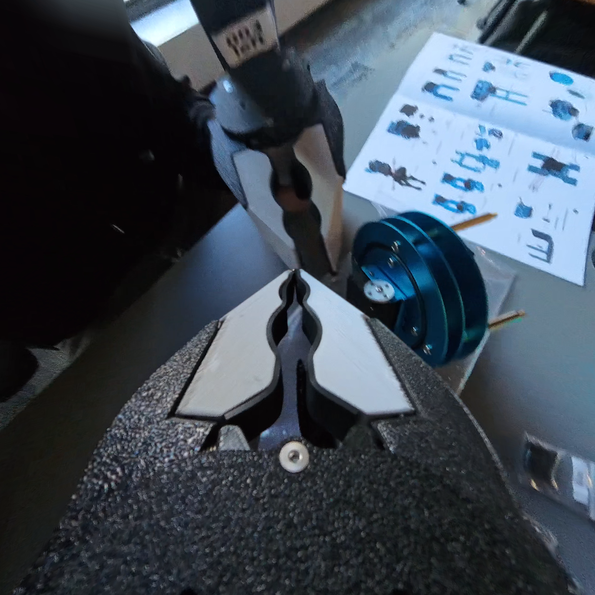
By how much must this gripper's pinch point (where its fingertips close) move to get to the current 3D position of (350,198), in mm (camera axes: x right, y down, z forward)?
(67, -109, 160)

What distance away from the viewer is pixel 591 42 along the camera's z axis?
859mm

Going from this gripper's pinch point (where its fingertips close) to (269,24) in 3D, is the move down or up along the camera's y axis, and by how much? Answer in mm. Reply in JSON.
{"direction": "up", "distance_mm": 154}

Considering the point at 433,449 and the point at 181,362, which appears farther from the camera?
the point at 181,362

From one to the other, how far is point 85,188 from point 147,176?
82 millimetres

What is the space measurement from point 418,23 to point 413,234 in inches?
111.47

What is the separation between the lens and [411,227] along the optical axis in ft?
0.524

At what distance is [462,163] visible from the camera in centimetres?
33.2

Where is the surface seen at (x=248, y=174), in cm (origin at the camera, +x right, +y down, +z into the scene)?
(-3.4, -8.6, 17.4)

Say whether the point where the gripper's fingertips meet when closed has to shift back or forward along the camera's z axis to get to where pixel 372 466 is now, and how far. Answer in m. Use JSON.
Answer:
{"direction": "back", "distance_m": 0.102}

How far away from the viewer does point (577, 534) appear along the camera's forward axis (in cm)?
19.0

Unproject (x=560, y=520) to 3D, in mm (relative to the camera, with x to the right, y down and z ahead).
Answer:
(204, 173, 193)

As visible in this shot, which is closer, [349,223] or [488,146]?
[349,223]

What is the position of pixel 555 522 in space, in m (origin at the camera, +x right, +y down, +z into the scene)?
(0.199, 0.174, 0.193)

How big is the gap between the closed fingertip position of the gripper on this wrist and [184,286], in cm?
16.5

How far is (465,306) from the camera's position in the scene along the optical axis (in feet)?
0.503

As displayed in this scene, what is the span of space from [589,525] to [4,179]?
55.5 cm

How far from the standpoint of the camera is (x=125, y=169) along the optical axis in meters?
0.308

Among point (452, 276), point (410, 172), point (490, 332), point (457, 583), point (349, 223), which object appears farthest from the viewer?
point (410, 172)

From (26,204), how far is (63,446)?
8.86 inches

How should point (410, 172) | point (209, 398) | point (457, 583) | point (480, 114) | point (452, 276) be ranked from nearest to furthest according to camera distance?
point (457, 583), point (209, 398), point (452, 276), point (410, 172), point (480, 114)

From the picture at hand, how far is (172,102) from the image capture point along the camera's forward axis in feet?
1.086

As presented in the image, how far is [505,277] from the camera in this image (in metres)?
0.273

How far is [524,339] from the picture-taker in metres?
0.247

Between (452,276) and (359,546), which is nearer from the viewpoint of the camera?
(359,546)

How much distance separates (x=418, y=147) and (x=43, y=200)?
0.445 meters

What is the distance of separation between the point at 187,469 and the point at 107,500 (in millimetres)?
16
